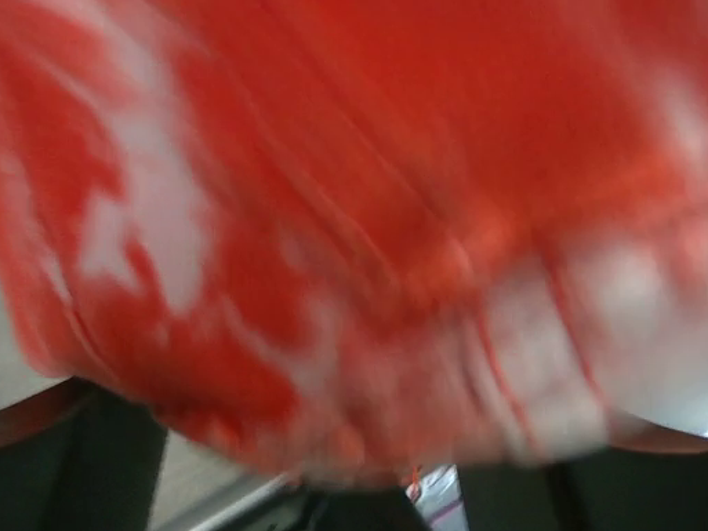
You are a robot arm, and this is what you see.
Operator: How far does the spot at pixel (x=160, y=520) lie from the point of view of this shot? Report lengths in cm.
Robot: 28.0 centimeters
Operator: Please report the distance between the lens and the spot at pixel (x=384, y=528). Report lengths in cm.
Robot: 29.8 centimeters
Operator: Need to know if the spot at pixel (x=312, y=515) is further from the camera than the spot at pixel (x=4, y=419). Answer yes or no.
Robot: yes
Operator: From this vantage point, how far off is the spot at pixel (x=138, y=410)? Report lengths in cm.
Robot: 11.1 centimeters
